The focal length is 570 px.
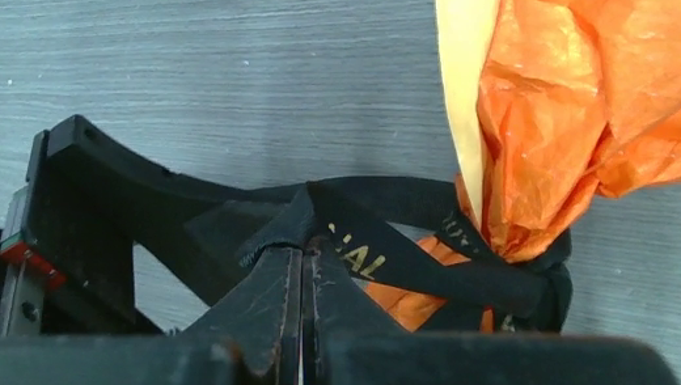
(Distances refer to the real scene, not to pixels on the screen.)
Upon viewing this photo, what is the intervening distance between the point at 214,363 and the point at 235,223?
0.595ft

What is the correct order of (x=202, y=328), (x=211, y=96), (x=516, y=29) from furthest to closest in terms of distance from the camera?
(x=211, y=96), (x=516, y=29), (x=202, y=328)

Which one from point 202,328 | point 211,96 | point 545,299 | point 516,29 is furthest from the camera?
point 211,96

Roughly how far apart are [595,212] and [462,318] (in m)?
0.10

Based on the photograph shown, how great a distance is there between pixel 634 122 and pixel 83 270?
0.559ft

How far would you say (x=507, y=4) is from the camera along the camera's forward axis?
178 millimetres

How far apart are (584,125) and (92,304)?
16.2 cm

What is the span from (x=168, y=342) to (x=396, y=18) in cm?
27.8

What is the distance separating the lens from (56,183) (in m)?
0.18

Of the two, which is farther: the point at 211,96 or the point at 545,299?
the point at 211,96

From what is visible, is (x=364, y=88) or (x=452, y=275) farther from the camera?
(x=364, y=88)

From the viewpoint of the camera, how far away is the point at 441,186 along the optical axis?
0.28 metres

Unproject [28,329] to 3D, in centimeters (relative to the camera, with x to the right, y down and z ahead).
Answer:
(-8.1, 3.6, 14.3)

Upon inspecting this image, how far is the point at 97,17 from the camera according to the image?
0.39 metres

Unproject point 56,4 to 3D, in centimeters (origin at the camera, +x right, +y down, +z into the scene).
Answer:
(-21.0, -13.9, 40.5)

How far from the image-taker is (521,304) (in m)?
0.20

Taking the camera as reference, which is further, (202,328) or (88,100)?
(88,100)

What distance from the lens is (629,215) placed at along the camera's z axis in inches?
9.77

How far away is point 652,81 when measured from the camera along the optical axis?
0.16 meters

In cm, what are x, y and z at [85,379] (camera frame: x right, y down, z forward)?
(-1.5, 1.1, 3.2)

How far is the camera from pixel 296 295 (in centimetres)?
9.8

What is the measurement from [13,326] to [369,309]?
0.328 feet

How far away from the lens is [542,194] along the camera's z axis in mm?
191
